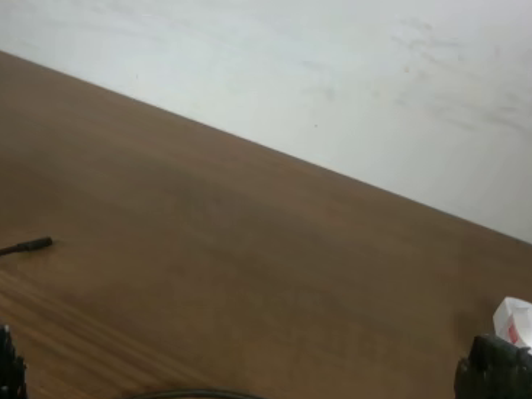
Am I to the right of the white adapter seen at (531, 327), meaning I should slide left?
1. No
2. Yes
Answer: 1
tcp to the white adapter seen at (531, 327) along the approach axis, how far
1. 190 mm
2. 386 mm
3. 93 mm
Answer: 1
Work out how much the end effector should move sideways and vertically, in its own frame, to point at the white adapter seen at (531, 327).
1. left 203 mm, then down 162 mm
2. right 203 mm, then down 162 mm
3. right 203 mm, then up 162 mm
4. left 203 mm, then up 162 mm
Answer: 2
